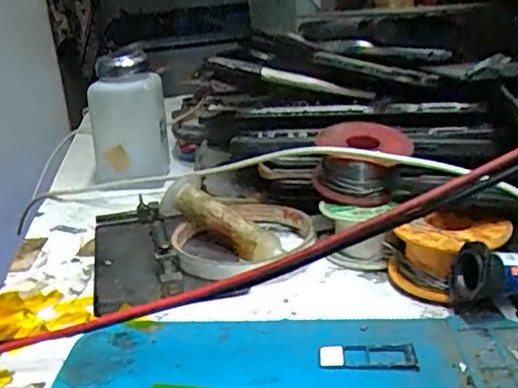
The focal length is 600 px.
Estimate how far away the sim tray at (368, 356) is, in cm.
24.6
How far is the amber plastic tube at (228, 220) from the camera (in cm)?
35.5
